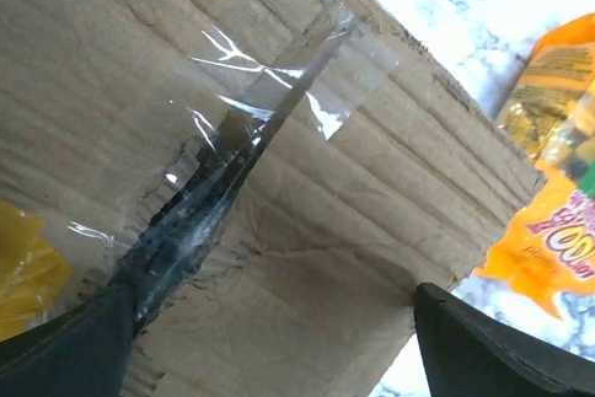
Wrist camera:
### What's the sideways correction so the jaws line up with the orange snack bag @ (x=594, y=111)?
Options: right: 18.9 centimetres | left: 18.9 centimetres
right: 18.9 centimetres

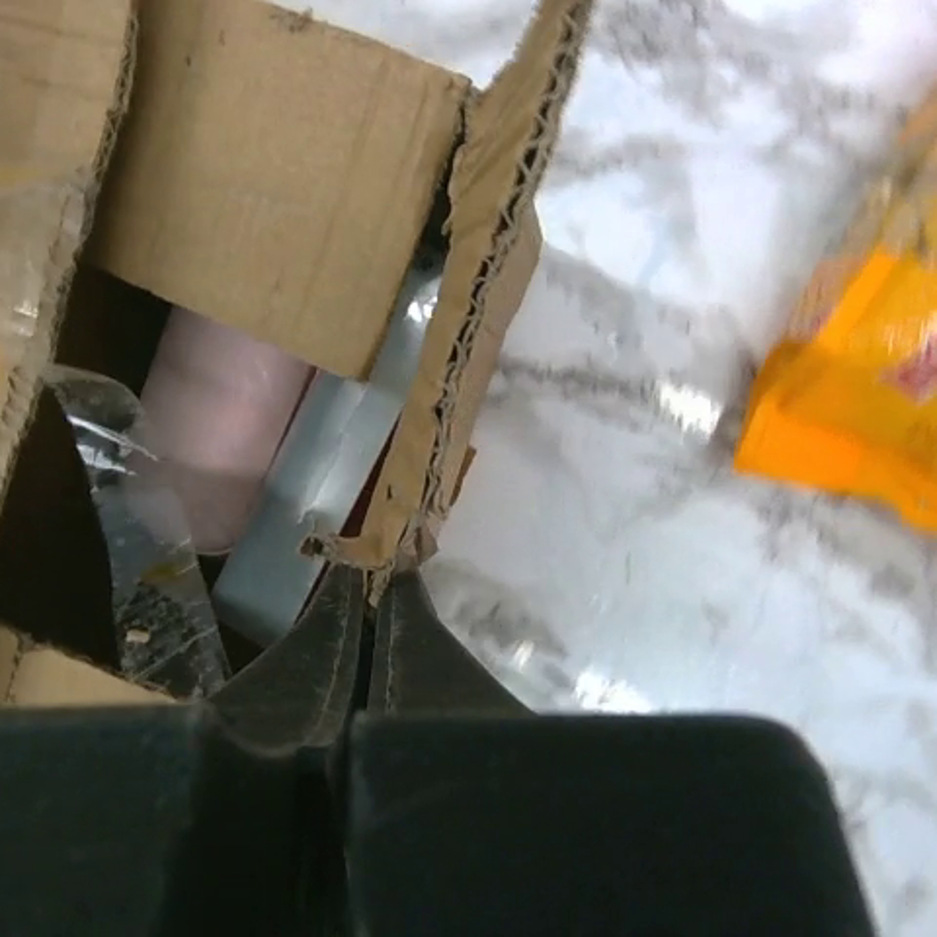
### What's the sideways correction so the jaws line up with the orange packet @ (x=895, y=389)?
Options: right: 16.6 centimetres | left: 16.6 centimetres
right: 16.6 centimetres

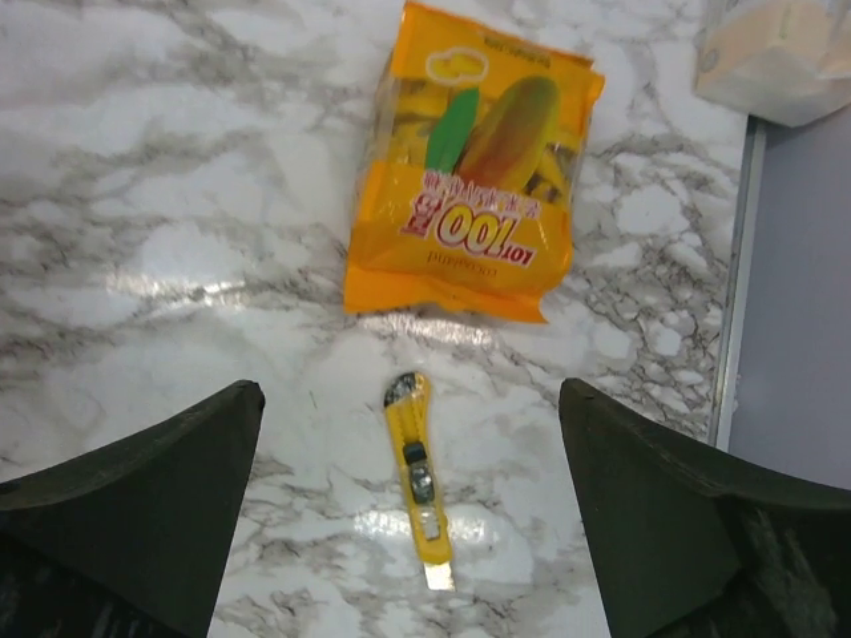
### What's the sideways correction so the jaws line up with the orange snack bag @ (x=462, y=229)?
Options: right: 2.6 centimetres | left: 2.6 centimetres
right: 2.6 centimetres

